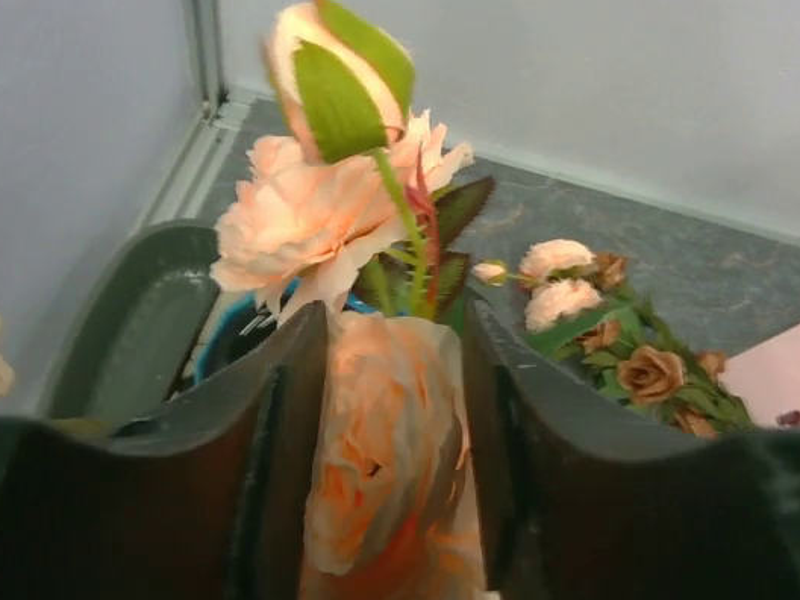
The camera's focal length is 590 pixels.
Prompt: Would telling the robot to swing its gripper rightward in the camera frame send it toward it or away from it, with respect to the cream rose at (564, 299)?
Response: toward it

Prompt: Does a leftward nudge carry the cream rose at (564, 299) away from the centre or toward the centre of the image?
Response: toward the centre

